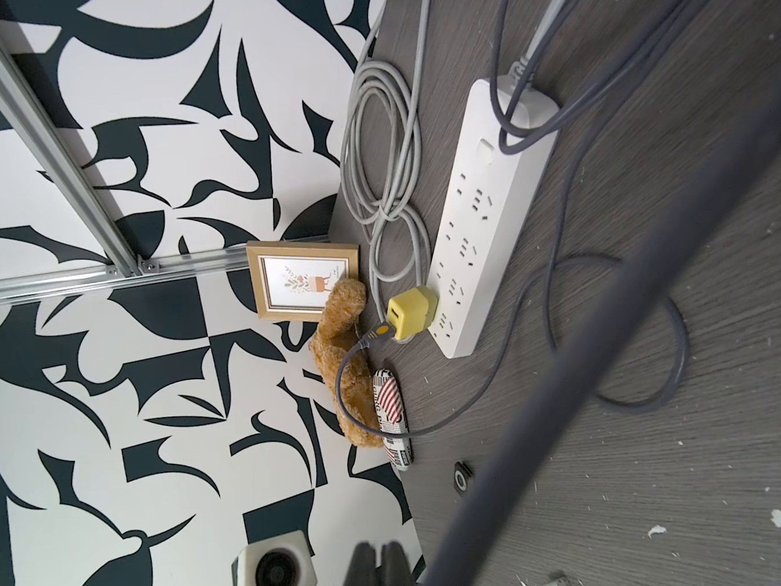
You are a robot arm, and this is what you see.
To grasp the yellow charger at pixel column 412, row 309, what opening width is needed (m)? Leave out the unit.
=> 0.055
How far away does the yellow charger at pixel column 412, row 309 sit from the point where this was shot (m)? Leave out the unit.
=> 0.380
